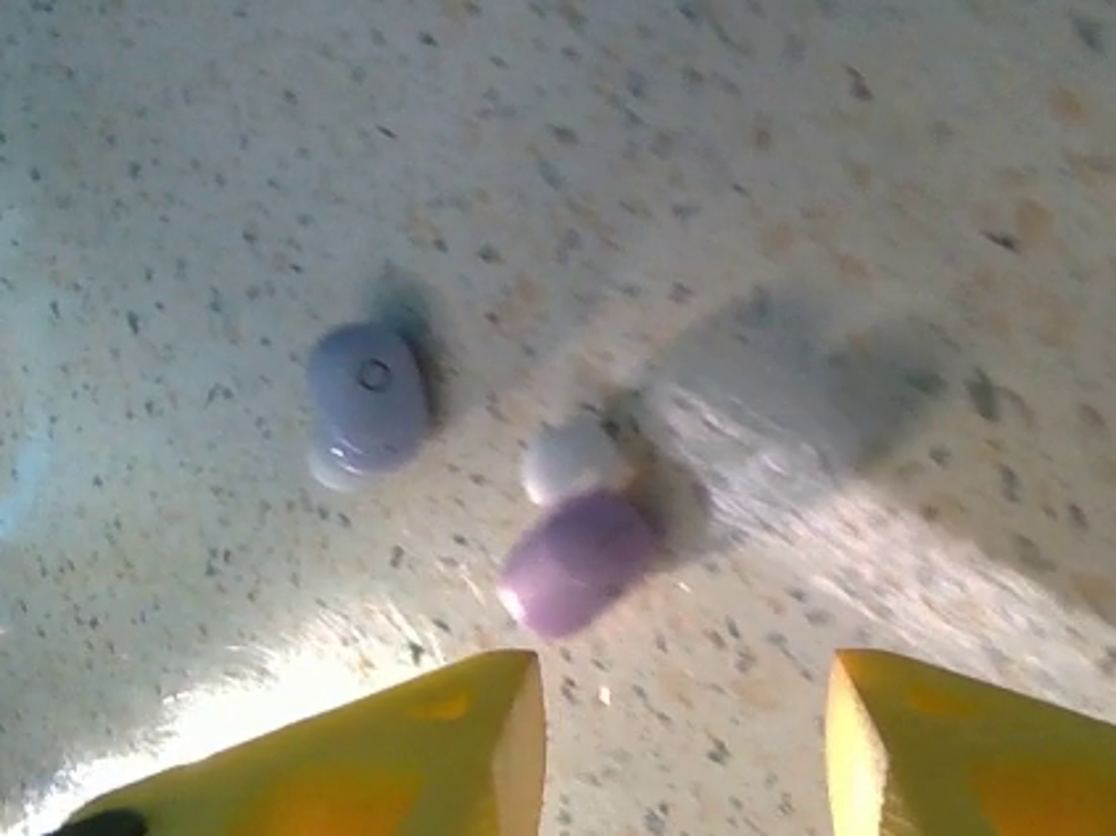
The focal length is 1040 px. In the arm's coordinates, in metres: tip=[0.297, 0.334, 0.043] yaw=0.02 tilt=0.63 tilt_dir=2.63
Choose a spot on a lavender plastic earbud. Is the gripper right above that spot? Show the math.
Lavender plastic earbud: pixel (362, 367)
Where the gripper would land: (828, 579)
Error right in the picture ~ -0.064 m
Error up in the picture ~ 0.021 m
Picture right, in the arm's axes = (cos(yaw), sin(yaw)) = (cos(0.02), sin(0.02)) = (1.000, 0.020)
Picture up, in the arm's axes = (-sin(yaw), cos(yaw)) = (-0.020, 1.000)
Move = error right * picture right + error up * picture up = -0.064 * (1.000, 0.020) + 0.021 * (-0.020, 1.000) = (-0.064, 0.020) m
Target = tip + move = (0.297, 0.334) + (-0.064, 0.020) = (0.233, 0.354) m
Length of the move = sqrt((-0.064)**2 + 0.020**2) = 0.067 m
Lined up (within 0.02 m)? 0.067 >= 0.02, so no
